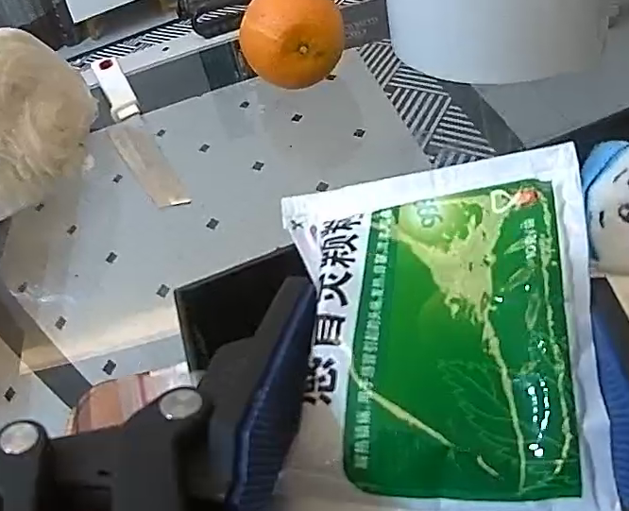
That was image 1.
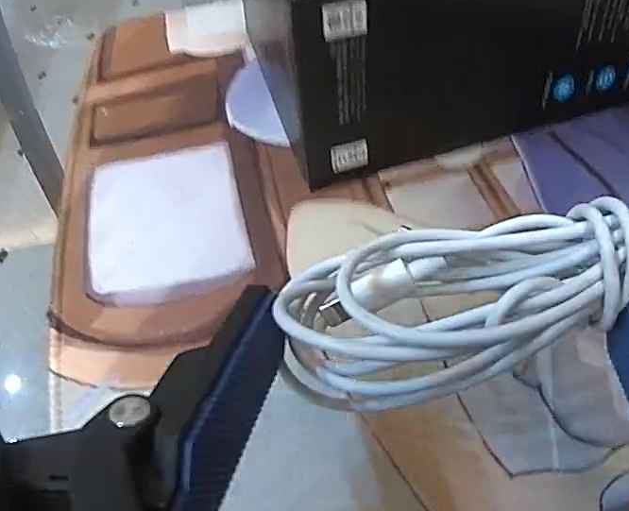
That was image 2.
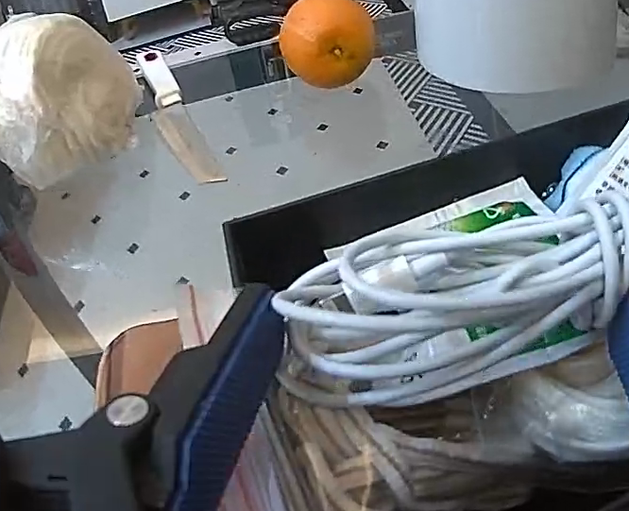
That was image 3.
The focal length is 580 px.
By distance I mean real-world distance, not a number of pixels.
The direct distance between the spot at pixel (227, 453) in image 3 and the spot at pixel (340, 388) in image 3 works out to 0.03 m.
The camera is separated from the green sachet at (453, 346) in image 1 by 0.10 m.
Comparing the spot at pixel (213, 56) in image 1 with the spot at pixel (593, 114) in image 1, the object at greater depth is the spot at pixel (213, 56) in image 1.
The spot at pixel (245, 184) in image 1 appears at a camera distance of 0.29 m.
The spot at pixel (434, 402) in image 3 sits 0.12 m from the camera.
